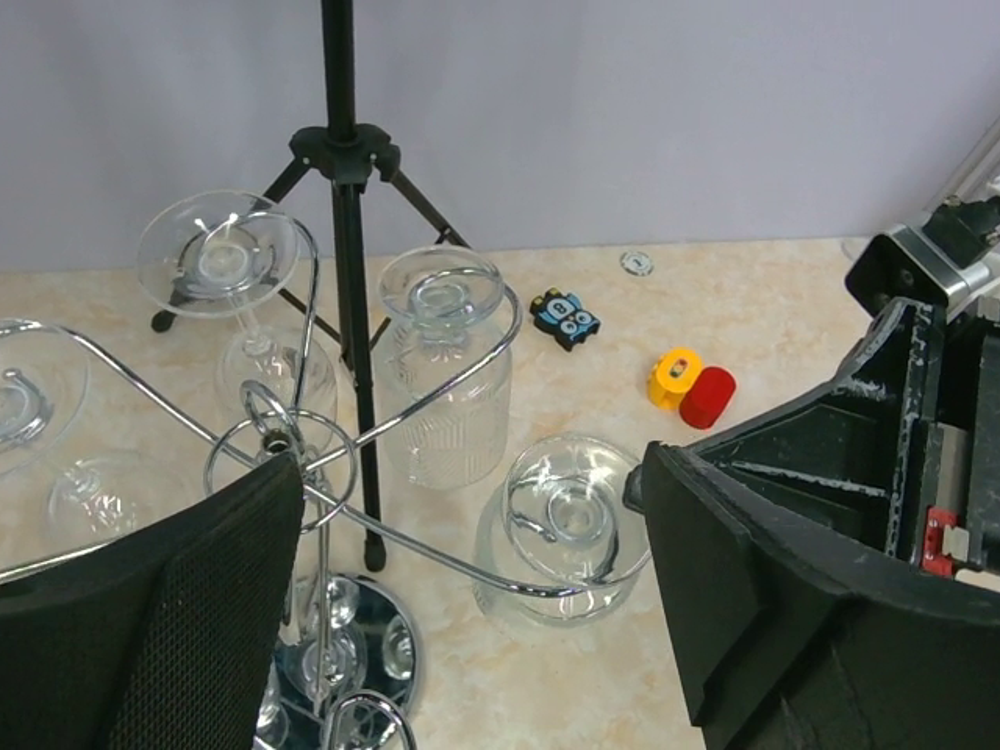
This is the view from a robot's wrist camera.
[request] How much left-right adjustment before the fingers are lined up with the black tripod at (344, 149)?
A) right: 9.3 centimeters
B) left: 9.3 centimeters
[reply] B
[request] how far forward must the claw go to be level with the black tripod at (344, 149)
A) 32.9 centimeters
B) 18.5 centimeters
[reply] A
